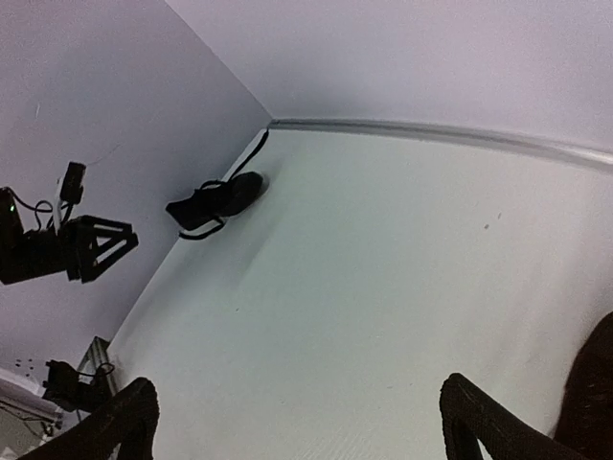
> Is the point at (226, 41) farther from the camera than the point at (533, 73)? True or false?
True
> Is the point at (409, 345) farther from the camera than the point at (106, 429)? True or false?
True
> Is the point at (379, 17) farther from the camera than the point at (260, 238)? True or false?
False
> The point at (530, 414) — depth? Roughly is fine. Use a full sentence.
The estimated depth of the point at (530, 414) from the camera is 21 centimeters.
> Measure the point at (260, 238) to the point at (409, 345), straight line. Roughly is fine. Use a full sentence.
Going straight from the point at (260, 238) to the point at (409, 345) covers 33 centimeters.
